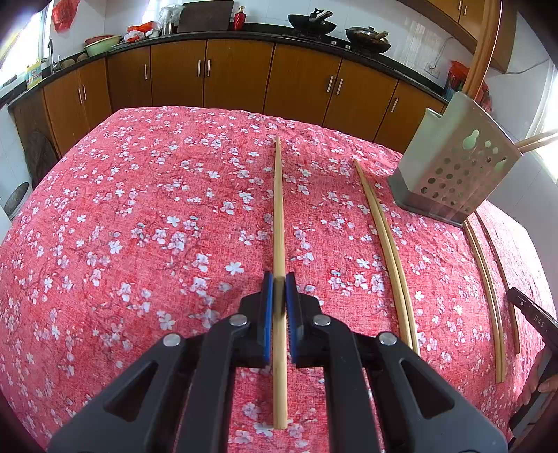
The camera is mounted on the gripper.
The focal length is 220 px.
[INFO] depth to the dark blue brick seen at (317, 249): Not in this picture
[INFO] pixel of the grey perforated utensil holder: (453, 174)
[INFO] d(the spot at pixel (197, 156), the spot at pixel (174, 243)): 0.11 m
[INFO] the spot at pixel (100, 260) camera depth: 0.11 m
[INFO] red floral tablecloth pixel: (139, 227)
